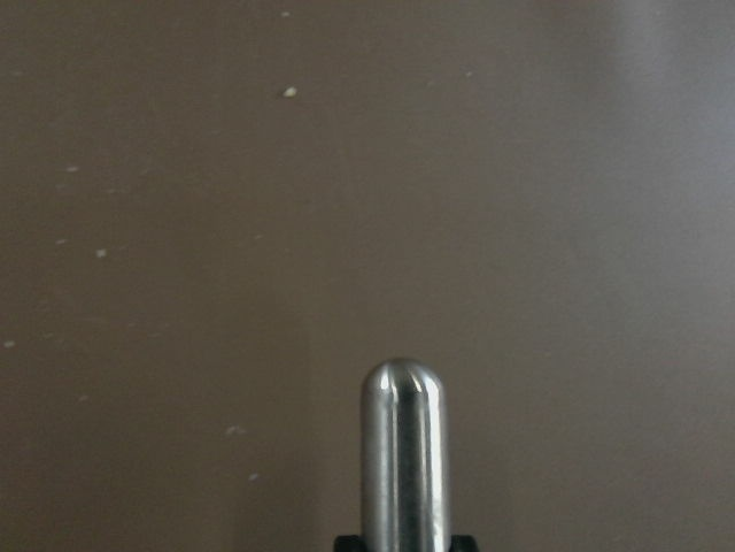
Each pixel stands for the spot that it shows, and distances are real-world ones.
Determine the distance from the spot at pixel (21, 234) to the spot at pixel (8, 183).
Answer: 2 centimeters.
Determine the distance from the spot at pixel (167, 350) to the spot at pixel (343, 77).
a) 39 centimeters b) 7 centimeters c) 22 centimeters d) 13 centimeters
Answer: d
Determine the distance from the spot at pixel (177, 238) to the spot at pixel (45, 170).
a) 3 centimeters b) 5 centimeters c) 2 centimeters
Answer: b
How far is the spot at pixel (21, 234) from where the picture was taken?
a) 18 centimeters b) 10 centimeters
Answer: a
If I'm looking through this camera, how far away is the spot at pixel (343, 77)?
a) 53 centimeters b) 34 centimeters c) 83 centimeters d) 22 centimeters
Answer: d
What's the distance to the spot at pixel (45, 170) from the camera position?
a) 43 centimeters b) 28 centimeters c) 18 centimeters d) 65 centimeters
Answer: c
Say the depth of the spot at pixel (177, 238).
a) 19 centimeters b) 30 centimeters c) 48 centimeters d) 12 centimeters
Answer: a
How far away from the viewer does the spot at pixel (167, 350) sit?
a) 39 centimeters b) 18 centimeters c) 9 centimeters
Answer: b
